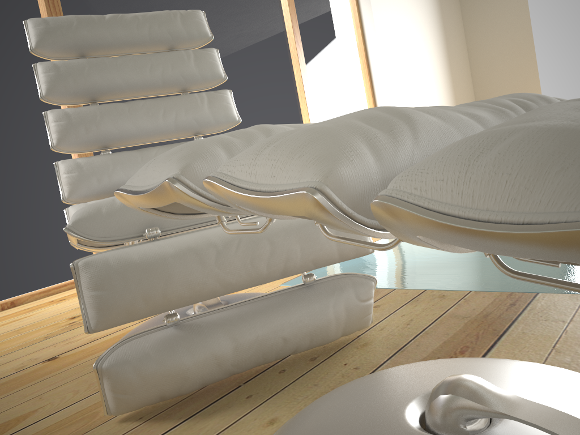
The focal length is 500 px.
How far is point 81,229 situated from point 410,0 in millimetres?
4924

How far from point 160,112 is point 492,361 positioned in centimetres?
114

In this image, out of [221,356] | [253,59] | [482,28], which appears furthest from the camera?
[482,28]

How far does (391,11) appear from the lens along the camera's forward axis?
4738mm

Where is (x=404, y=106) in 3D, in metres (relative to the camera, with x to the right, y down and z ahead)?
(1.09, -0.91, 4.77)

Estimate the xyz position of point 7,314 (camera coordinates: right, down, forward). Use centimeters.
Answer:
(-116, 46, 207)

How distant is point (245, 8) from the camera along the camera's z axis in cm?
350

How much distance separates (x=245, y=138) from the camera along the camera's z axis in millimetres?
496

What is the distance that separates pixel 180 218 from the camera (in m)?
0.53

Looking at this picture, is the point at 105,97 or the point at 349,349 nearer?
the point at 349,349

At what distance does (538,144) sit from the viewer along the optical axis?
230mm

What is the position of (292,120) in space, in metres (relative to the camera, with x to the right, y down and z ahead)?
(0.02, -0.61, 3.76)

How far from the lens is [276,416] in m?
0.80

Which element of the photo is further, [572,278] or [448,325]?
[572,278]

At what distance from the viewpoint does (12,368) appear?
132 centimetres

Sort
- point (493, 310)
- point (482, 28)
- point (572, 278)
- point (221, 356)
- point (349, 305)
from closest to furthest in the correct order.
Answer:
point (221, 356), point (349, 305), point (493, 310), point (572, 278), point (482, 28)

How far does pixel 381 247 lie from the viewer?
401 mm

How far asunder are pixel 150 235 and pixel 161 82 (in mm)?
809

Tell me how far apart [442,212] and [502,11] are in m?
6.36

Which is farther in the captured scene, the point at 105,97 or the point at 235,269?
the point at 105,97

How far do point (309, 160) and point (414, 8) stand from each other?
5.31 metres

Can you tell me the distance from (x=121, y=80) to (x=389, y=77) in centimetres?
349

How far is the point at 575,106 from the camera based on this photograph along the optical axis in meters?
0.29
